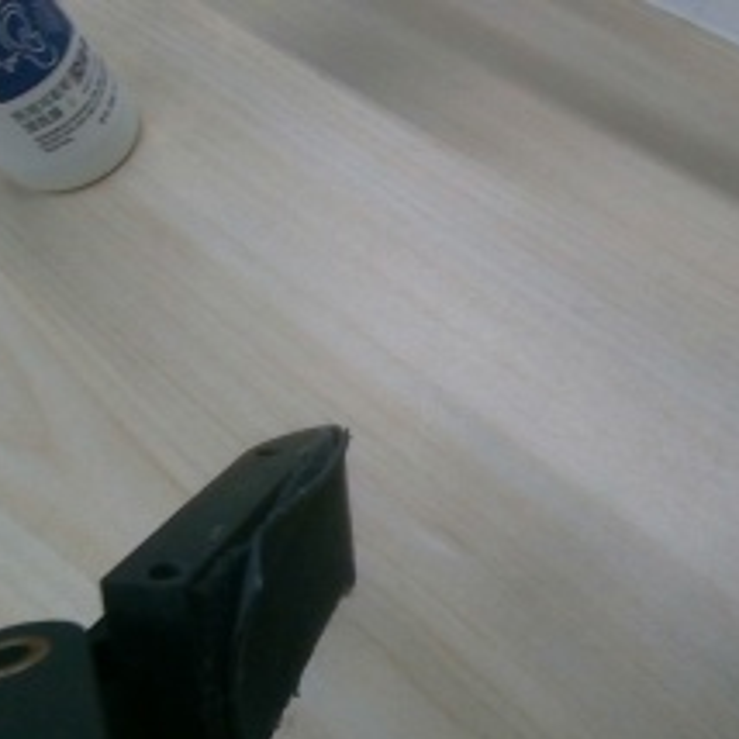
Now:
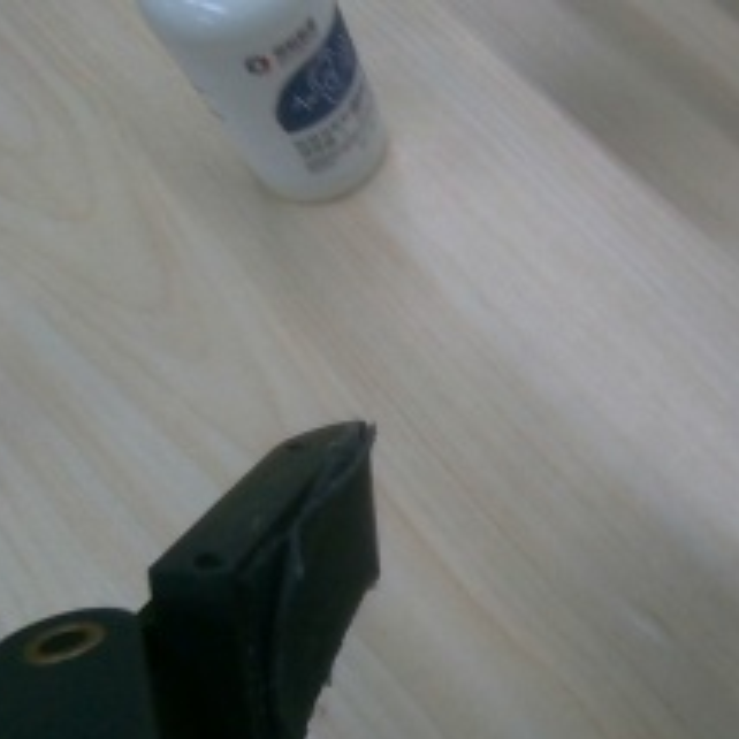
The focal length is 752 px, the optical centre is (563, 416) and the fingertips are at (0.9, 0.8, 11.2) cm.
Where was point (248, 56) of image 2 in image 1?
out of view
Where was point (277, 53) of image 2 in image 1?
out of view
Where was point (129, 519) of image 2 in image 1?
out of view
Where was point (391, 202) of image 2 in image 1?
[148, 179]
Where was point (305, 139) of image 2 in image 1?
[23, 110]
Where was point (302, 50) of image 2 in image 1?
out of view
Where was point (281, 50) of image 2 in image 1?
out of view
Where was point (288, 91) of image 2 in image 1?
out of view
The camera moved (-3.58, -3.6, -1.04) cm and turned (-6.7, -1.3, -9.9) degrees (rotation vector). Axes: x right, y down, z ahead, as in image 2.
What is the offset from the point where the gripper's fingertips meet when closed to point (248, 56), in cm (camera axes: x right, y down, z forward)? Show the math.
Same point in image 1: out of view, so can't triangulate
Estimated depth ~ 12.2 cm
Right of the camera = (x - centre x) * depth / focal length = (248 - 563) * 12.2 / 752 = -5.1 cm
Down from the camera = (y - centre y) * depth / focal length = (56 - 416) * 12.2 / 752 = -5.8 cm
Offset = (right, down, depth) - fingertips = (-5.1, -5.8, 12.2) - (0.9, 0.8, 11.2) = (-6.0, -6.6, 1.0) cm
Between the fingers? no
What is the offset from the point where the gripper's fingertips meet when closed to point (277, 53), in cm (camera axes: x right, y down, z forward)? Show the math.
Same point in image 1: out of view, so can't triangulate
Estimated depth ~ 12.3 cm
Right of the camera = (x - centre x) * depth / focal length = (277 - 563) * 12.3 / 752 = -4.7 cm
Down from the camera = (y - centre y) * depth / focal length = (53 - 416) * 12.3 / 752 = -5.9 cm
Offset = (right, down, depth) - fingertips = (-4.7, -5.9, 12.3) - (0.9, 0.8, 11.2) = (-5.6, -6.7, 1.1) cm
Between the fingers? no
